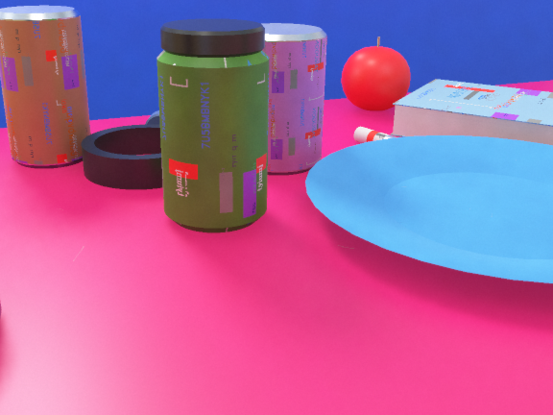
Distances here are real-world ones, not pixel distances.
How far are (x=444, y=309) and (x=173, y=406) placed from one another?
0.152m

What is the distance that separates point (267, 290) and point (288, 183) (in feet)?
0.552

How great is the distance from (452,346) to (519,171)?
25.8 centimetres

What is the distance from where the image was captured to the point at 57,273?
1.230ft

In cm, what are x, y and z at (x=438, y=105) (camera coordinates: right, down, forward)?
(15.1, -9.6, 62.9)

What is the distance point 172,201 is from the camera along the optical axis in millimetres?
426

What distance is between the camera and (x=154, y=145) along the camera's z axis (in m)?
0.573

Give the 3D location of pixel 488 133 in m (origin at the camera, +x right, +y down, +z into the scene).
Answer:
(0.188, -0.066, 0.599)

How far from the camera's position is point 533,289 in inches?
14.57

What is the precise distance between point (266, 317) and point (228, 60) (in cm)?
15.1

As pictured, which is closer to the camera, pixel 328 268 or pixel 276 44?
pixel 328 268

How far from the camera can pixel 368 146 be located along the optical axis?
1.806 feet

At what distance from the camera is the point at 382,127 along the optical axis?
2.197 ft

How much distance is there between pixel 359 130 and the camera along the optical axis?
0.612 metres

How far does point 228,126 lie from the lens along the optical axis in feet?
1.306
